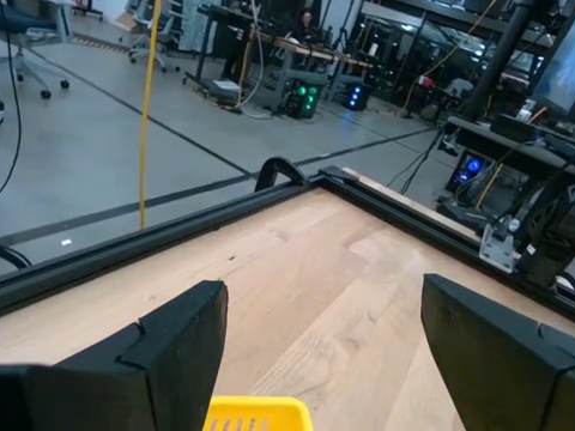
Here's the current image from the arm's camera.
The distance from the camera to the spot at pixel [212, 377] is nine centimetres.
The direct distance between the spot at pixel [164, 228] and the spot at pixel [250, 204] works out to fourteen centimetres.
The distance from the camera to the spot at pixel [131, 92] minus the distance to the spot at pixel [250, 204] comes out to three hundred nineteen centimetres.
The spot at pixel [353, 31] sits five hundred twenty-seven centimetres from the camera.
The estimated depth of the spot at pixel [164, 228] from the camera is thirty-nine centimetres.
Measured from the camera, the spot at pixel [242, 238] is forty-five centimetres away.
